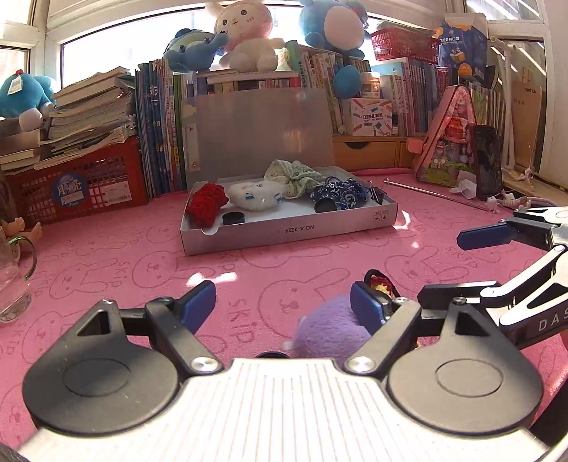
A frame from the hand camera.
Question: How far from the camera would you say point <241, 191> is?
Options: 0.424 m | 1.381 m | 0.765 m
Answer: 0.424 m

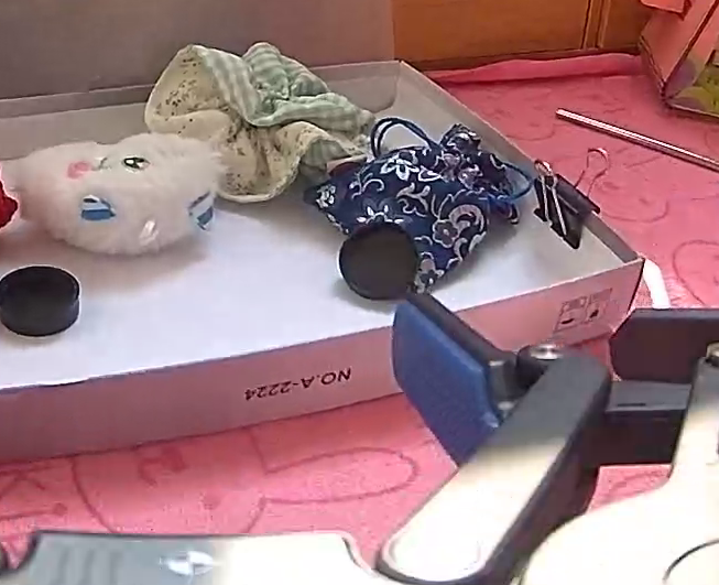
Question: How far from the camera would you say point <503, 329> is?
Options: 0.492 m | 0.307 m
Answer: 0.307 m

